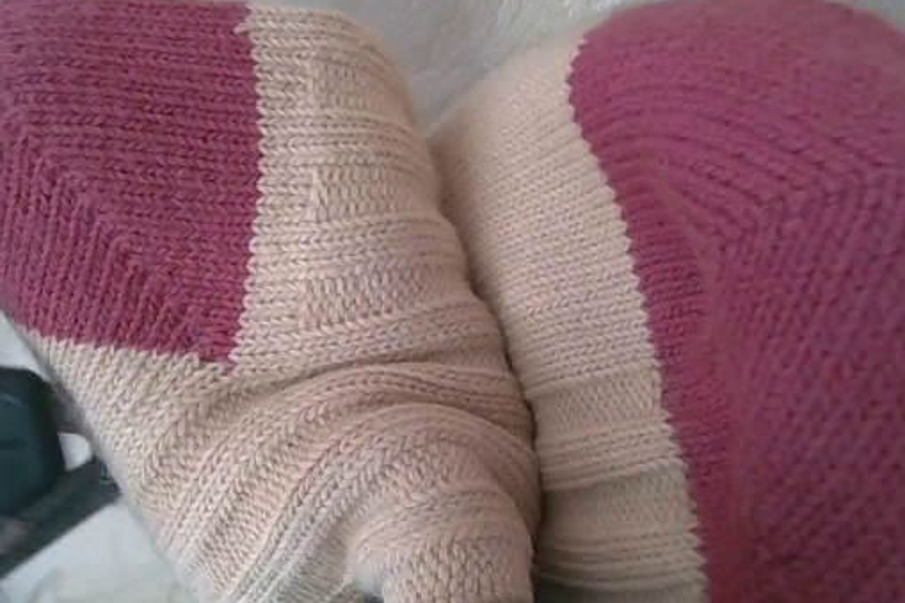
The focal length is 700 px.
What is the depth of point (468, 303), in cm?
8.6
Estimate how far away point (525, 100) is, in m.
0.09
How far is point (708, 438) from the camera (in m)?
0.07
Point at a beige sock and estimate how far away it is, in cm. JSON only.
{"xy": [370, 397], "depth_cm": 8.1}
